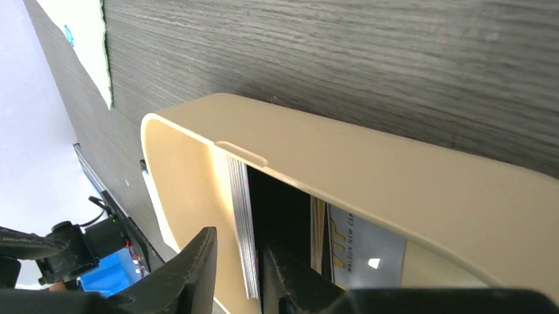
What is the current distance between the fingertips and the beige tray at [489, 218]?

3.8 inches.

